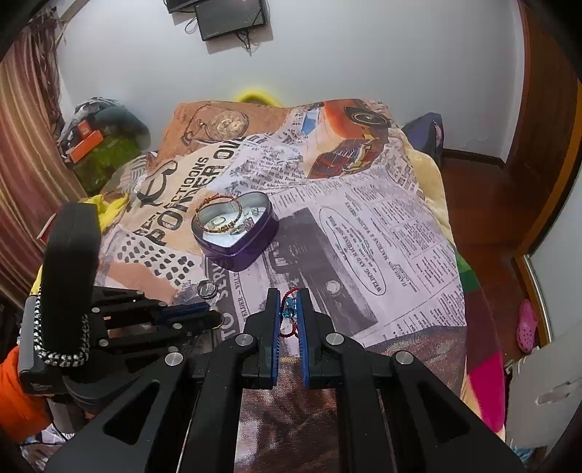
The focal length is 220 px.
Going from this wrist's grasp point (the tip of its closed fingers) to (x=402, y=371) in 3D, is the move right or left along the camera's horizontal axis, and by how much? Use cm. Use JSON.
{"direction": "right", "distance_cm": 3.8}

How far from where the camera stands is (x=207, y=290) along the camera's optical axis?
22.1 centimetres

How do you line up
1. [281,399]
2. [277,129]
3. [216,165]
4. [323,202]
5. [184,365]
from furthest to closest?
[277,129] > [216,165] > [323,202] > [281,399] > [184,365]

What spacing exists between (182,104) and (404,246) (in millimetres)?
811

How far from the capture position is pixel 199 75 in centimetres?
109.9

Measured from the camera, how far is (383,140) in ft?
1.475

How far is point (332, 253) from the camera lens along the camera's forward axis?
0.226 meters

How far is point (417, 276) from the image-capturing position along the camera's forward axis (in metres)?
0.193

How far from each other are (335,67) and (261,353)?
1.460 metres

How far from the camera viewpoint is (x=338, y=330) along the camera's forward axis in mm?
163

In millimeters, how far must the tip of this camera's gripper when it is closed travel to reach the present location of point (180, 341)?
89

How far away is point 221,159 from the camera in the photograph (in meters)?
0.391

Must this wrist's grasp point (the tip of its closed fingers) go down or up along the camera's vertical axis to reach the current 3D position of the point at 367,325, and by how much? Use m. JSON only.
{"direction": "down", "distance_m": 0.032}

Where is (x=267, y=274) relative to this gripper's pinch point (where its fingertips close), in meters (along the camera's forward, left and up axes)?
(0.090, 0.017, 0.003)

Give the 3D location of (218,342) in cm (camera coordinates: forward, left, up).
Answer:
(17.8, 5.7, -8.9)

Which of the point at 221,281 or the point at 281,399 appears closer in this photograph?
the point at 281,399

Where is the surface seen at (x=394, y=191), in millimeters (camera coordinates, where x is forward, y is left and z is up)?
(295, -162, 72)

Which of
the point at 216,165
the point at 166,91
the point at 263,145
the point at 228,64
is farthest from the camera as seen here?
the point at 166,91

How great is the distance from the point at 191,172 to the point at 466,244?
3.923ft

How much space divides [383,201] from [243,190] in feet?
0.668

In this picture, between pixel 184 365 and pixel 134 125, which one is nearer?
pixel 184 365

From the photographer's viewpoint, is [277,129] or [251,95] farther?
[251,95]

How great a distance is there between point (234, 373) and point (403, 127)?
62.07 inches

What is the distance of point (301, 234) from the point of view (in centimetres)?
25.3

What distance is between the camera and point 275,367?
0.226 feet

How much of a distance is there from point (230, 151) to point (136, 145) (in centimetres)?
164.4

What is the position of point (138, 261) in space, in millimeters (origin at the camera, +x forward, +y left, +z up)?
(244, 186, -27)
